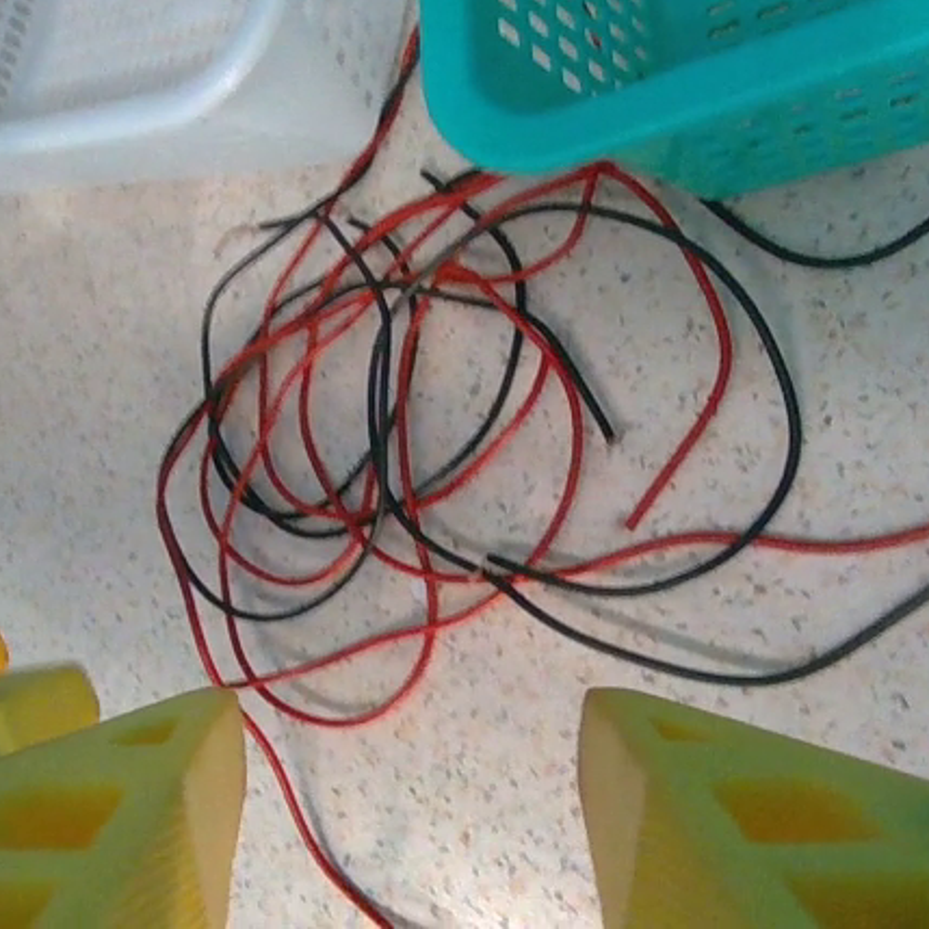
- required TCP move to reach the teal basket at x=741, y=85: 63 mm to the right; 58 mm up; 101 mm forward.
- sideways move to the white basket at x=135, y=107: 84 mm to the left.
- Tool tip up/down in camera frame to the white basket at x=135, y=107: Up.
